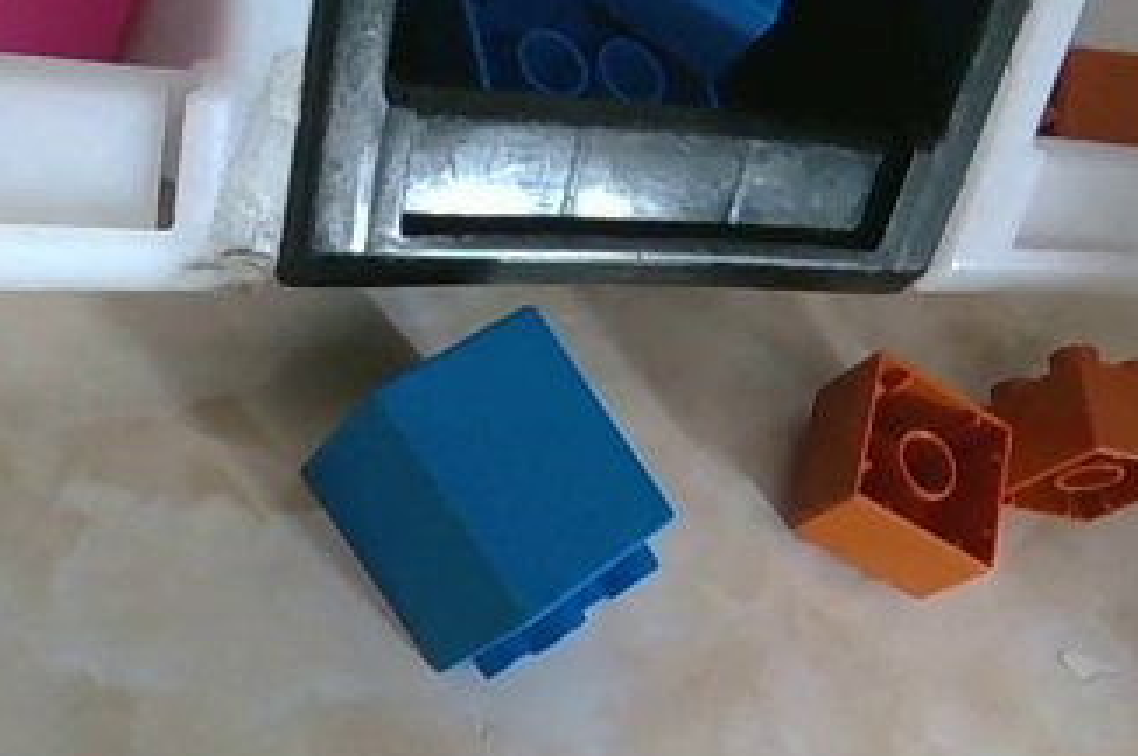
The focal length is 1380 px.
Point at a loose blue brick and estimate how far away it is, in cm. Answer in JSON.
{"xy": [484, 491], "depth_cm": 18.9}
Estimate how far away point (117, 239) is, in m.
0.174
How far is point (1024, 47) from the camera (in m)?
0.226
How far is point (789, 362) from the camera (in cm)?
26.6
